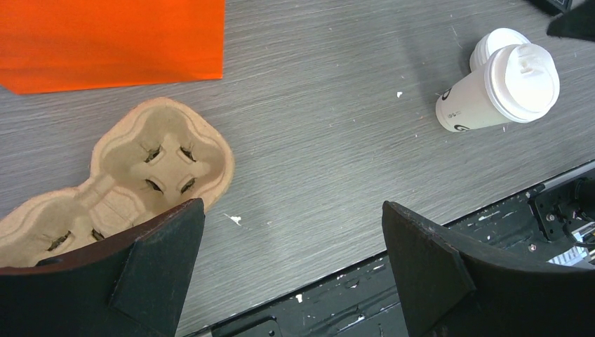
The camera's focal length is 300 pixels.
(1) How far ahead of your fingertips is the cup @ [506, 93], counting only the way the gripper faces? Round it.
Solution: 19 centimeters
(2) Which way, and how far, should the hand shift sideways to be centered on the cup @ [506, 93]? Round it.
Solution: Right 23 centimeters
